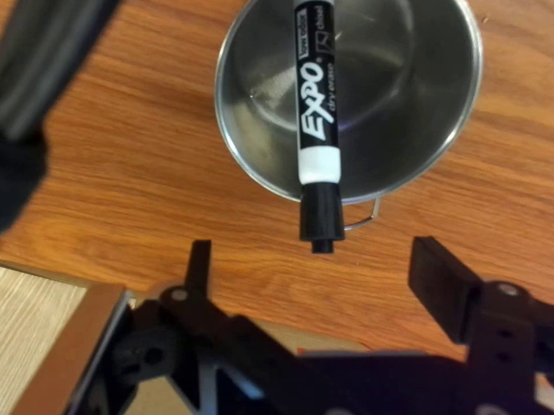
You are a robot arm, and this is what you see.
Input: Range to pixel (354, 324)? Answer in a sentence.
Output: From the viewpoint of this photo, pixel (354, 324) is 0.328 m away.
Input: Range to pixel (386, 230)? Answer in a sentence.
Output: From the viewpoint of this photo, pixel (386, 230) is 0.278 m away.
Input: Range to the pen seen at (317, 116)? Answer in a sentence.
Output: From the viewpoint of this photo, the pen seen at (317, 116) is 0.159 m away.
Input: Range to the silver pot seen at (408, 155)? Answer in a sentence.
Output: From the viewpoint of this photo, the silver pot seen at (408, 155) is 0.194 m away.
